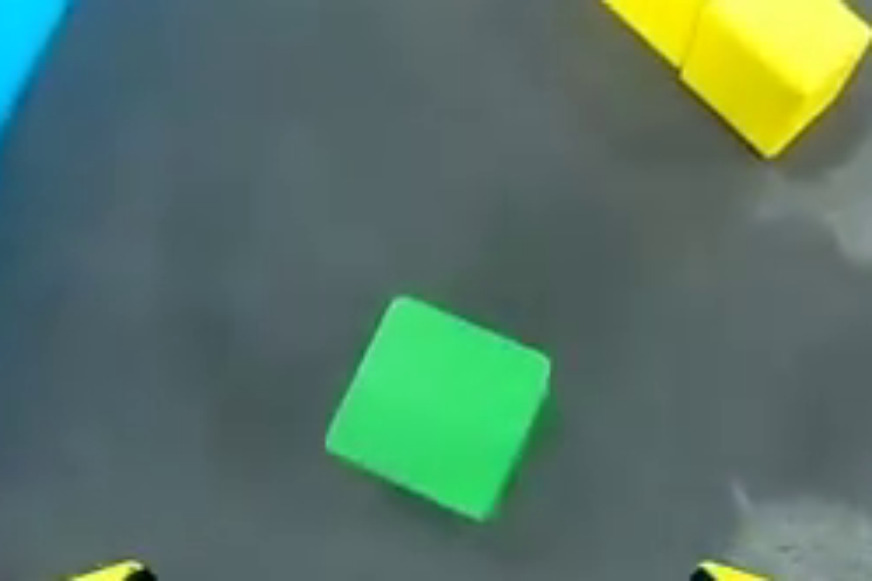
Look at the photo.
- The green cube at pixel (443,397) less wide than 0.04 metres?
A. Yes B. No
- A
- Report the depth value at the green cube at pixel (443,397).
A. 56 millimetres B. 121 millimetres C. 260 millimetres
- B
